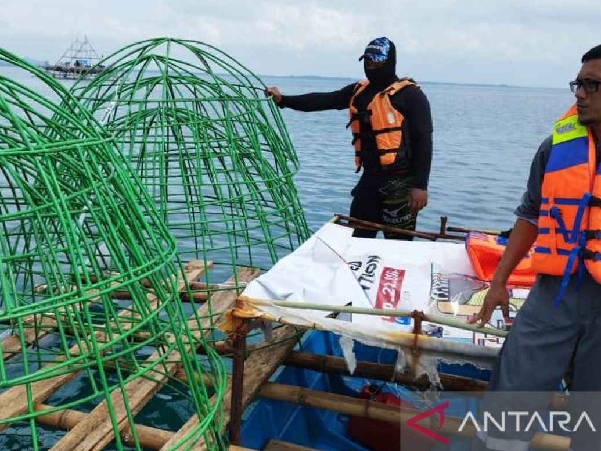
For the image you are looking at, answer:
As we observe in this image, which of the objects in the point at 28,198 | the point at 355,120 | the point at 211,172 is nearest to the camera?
the point at 28,198

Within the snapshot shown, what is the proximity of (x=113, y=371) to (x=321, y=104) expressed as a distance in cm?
285

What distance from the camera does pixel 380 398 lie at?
4.26 meters

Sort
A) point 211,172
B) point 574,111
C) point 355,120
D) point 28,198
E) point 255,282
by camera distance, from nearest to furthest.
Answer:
point 28,198, point 574,111, point 255,282, point 211,172, point 355,120

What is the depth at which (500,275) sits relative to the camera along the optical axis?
2.90 meters

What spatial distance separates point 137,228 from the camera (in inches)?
99.5

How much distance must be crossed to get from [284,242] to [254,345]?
7.29 meters

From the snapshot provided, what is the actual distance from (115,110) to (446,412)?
3.17m

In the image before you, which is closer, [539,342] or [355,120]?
[539,342]

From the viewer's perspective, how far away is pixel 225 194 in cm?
1387

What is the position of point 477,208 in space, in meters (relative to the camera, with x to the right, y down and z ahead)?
(4.35, -0.42, 15.04)

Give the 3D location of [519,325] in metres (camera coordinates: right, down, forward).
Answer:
(0.98, 0.45, 2.74)

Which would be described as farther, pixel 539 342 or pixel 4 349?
pixel 4 349

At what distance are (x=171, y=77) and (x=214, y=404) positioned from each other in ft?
7.06

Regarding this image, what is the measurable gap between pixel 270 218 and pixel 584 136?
28.3 ft

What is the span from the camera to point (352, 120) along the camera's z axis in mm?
5114

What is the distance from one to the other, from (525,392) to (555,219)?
31.1 inches

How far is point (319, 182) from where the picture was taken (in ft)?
53.3

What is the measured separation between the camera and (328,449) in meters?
4.25

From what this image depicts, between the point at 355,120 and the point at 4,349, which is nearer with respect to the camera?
the point at 4,349

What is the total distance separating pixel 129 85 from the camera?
4.41 meters

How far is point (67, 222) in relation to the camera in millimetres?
2084

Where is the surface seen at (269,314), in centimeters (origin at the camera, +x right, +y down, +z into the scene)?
(-15, 44, 299)
